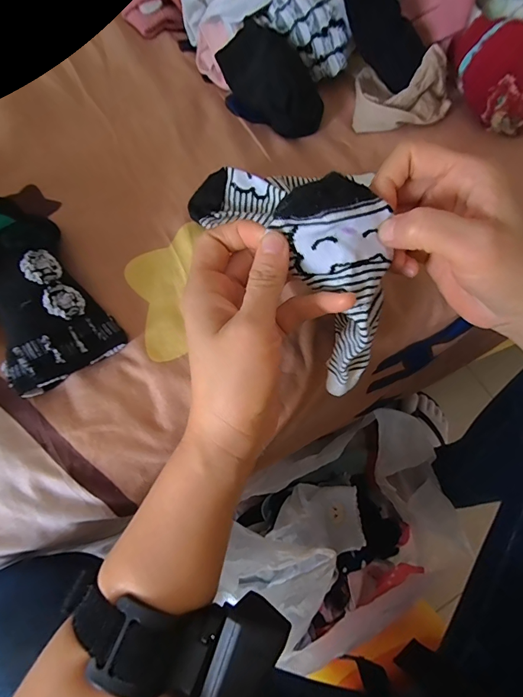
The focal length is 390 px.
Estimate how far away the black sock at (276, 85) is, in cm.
35.9
